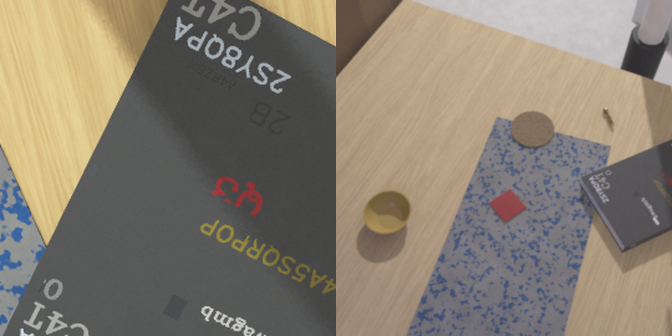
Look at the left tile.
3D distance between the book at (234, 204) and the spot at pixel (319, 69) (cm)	7.8
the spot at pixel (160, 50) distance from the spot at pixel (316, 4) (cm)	8.1
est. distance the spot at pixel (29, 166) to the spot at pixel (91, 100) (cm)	5.2
